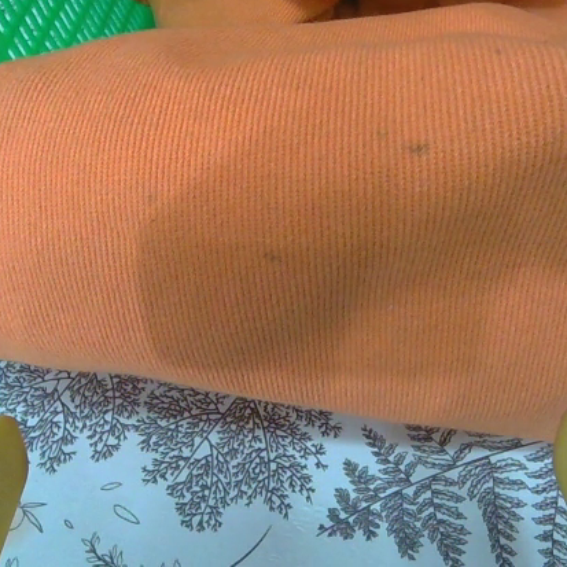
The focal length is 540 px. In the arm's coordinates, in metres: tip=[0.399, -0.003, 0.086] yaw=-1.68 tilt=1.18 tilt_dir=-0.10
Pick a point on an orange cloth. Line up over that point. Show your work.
Orange cloth: pixel (438, 216)
Going straight down, the gripper lands at: (300, 541)
Offset right in the image: about 0.028 m
Offset up in the image: about 0.030 m
Image right, in the arm's axes = (cos(yaw), sin(yaw)) = (cos(-1.68), sin(-1.68)) = (-0.109, -0.994)
Image up, in the arm's axes = (-sin(yaw), cos(yaw)) = (0.994, -0.109)
Move = offset right * image right + offset up * image up = 0.028 * (-0.109, -0.994) + 0.030 * (0.994, -0.109) = (0.027, -0.031) m
Target = tip + move = (0.399, -0.003) + (0.027, -0.031) = (0.426, -0.034) m
Distance to move = sqrt(0.027^2 + (-0.031)^2) = 0.041 m
Lined up before moving (within 0.02 m)? 0.041 >= 0.02, so no
